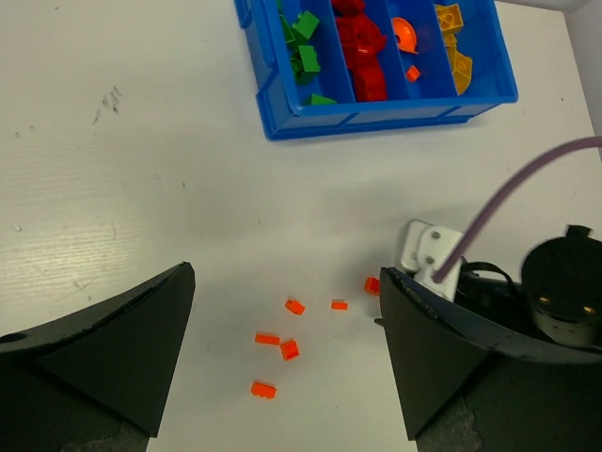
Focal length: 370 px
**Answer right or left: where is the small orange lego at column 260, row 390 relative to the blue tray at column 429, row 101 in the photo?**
left

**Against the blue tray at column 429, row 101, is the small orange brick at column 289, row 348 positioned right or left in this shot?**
left

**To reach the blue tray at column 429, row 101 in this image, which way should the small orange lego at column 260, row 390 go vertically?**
up

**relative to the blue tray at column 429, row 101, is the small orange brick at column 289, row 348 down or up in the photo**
down

